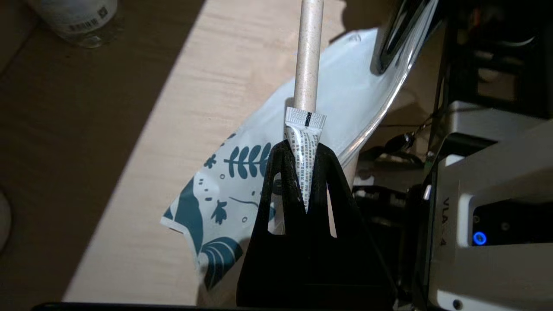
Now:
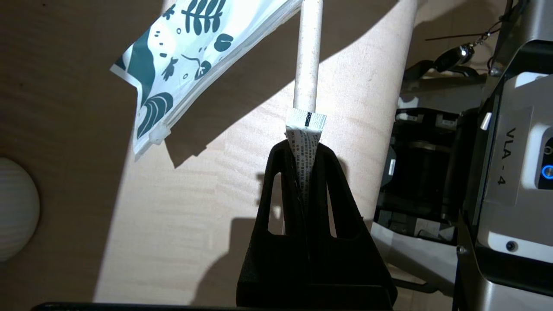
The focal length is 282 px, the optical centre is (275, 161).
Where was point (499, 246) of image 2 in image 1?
[447, 305]
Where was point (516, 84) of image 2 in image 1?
[446, 164]
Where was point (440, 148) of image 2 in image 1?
[394, 224]
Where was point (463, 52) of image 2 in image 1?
[407, 139]
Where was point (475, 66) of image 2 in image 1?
[419, 156]
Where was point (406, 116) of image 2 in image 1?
[364, 193]
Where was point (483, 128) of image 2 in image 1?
[425, 198]
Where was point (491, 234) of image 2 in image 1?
[439, 292]
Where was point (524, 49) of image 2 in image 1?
[449, 138]
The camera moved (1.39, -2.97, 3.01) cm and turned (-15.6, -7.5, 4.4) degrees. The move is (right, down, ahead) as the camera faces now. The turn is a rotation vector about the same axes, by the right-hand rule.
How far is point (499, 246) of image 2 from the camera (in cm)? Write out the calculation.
Same point in image 1: (447, 305)
Lens distortion: small
Corrected for the turn = (447, 305) rotated by (15.6, 7.5, -4.4) degrees = (491, 212)
Disparity in y = 212 - 246 = -34 px
Pixels from centre = 212 - 161 = 51 px
Depth = (focal length * move down - pixels from centre * move ahead) / disparity = (282 * (-2.97) - 51 * 3.01) / (-34) = (-837.54 - 153.51) / (-34) = -991.05 / (-34) = 29.1 cm
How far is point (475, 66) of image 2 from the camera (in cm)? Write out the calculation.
Same point in image 1: (419, 156)
Lens distortion: small
Corrected for the turn = (419, 156) rotated by (15.6, 7.5, -4.4) degrees = (474, 59)
Disparity in y = 59 - 66 = -7 px, too small to triangulate
Estimated depth ≈ 88.0 cm
